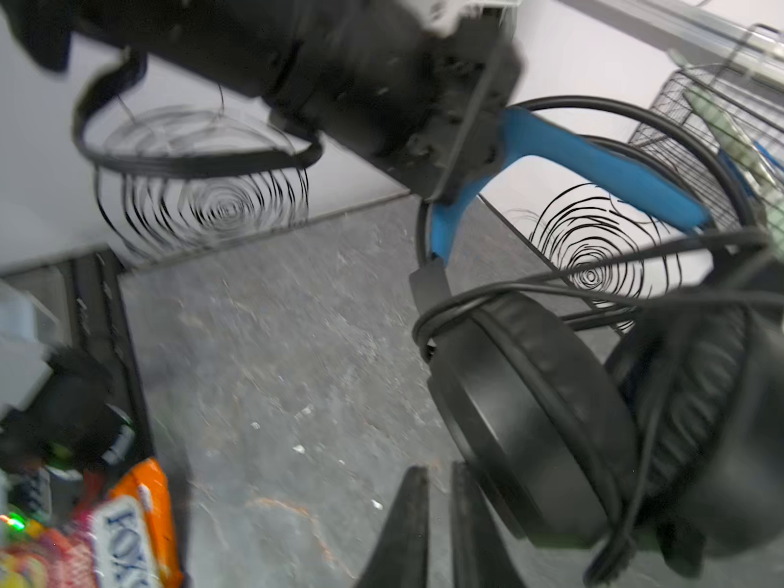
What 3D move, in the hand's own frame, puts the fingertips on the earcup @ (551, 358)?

Right by 4.2 centimeters, then up by 1.5 centimeters, then forward by 3.3 centimeters.

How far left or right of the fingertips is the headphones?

Right by 7.2 centimeters.

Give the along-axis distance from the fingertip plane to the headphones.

1.4 centimeters.

